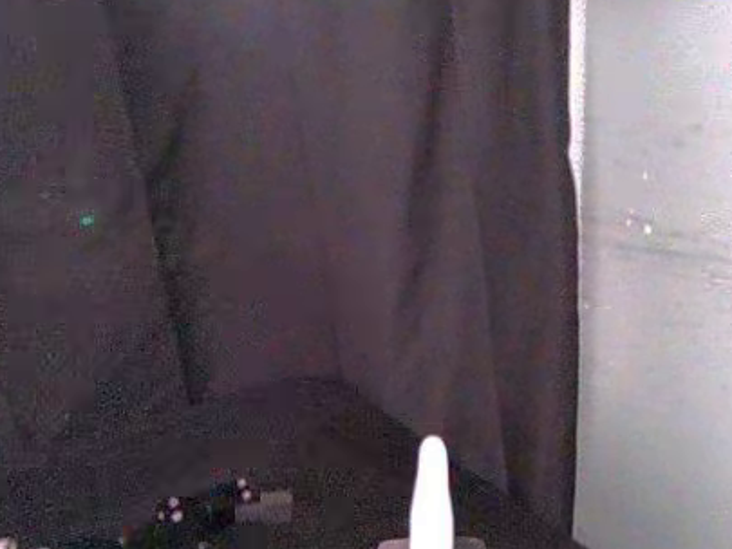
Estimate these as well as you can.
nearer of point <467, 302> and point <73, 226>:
Point <73, 226>
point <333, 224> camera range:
86.7 cm
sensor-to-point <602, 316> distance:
89.2 cm
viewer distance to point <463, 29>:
82.7 cm
